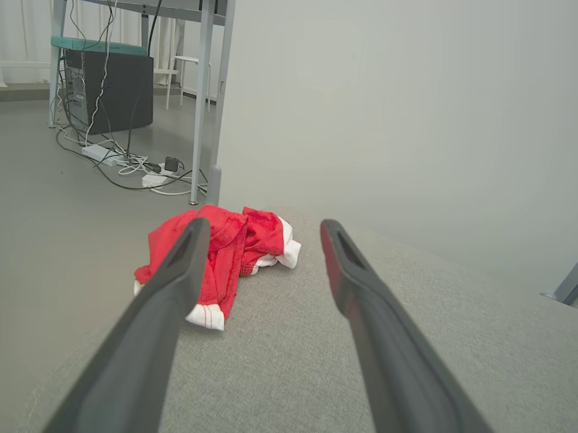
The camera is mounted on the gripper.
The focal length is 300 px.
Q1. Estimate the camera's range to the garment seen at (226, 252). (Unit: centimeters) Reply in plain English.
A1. The depth is 32.4 cm.

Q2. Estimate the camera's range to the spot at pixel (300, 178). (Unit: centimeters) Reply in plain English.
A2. The depth is 88.4 cm.

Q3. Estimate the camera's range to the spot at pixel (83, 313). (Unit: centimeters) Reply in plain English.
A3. The depth is 72.5 cm.

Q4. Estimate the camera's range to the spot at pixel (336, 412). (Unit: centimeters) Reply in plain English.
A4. The depth is 23.2 cm.

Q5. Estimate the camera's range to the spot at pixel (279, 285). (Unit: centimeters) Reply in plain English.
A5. The depth is 34.7 cm.

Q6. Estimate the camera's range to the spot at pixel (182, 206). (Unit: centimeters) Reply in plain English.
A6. The depth is 124.2 cm.

